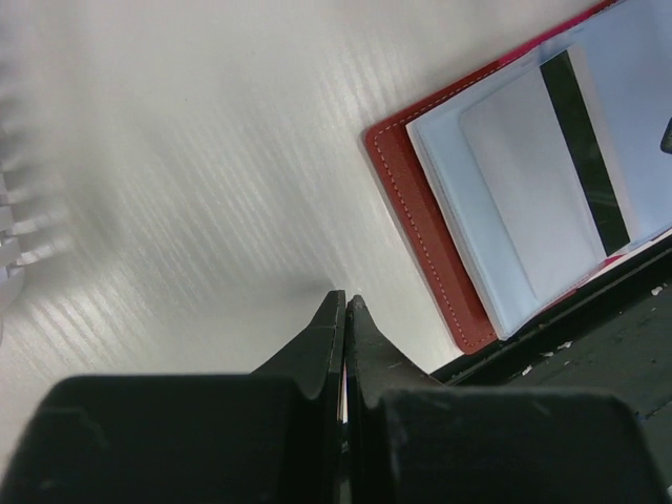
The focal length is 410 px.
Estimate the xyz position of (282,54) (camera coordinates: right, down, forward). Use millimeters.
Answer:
(-19, -65, 134)

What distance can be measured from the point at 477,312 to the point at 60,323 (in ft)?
0.504

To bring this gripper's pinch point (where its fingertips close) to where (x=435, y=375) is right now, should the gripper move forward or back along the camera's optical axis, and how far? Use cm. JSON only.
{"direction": "forward", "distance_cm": 2.9}

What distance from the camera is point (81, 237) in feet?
0.427

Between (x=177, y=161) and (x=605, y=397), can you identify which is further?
(x=177, y=161)

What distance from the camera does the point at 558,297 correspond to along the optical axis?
0.569 feet

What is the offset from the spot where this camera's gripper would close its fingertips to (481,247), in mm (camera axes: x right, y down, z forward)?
(52, -21, 6)

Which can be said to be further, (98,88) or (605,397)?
(98,88)

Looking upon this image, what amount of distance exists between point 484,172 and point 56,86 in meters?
0.142

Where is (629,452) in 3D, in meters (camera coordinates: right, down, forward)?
(0.021, 0.015, 0.030)

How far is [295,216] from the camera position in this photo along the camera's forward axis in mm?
146

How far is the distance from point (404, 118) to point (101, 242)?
0.365 feet

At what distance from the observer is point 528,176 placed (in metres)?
0.155

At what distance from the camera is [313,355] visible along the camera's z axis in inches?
3.50

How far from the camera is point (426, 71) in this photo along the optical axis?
14.7cm

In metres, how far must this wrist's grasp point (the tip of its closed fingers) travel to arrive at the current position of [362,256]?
0.020

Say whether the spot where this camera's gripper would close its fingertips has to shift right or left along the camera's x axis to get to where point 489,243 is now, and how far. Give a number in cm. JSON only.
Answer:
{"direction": "right", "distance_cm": 5.6}

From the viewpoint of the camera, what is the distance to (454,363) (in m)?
0.179

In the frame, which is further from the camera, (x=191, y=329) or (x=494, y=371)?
(x=494, y=371)

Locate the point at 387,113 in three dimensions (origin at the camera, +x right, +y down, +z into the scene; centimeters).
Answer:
(1.7, -5.0, 14.7)

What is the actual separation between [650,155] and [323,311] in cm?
15.2

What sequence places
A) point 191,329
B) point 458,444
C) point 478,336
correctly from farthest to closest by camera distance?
1. point 478,336
2. point 191,329
3. point 458,444

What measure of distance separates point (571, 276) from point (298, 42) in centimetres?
14.1

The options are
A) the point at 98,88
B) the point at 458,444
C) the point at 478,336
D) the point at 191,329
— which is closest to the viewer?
the point at 458,444

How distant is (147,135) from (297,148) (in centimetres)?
4.8

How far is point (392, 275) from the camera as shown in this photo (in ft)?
0.528

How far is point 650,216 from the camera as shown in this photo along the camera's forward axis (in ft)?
0.571
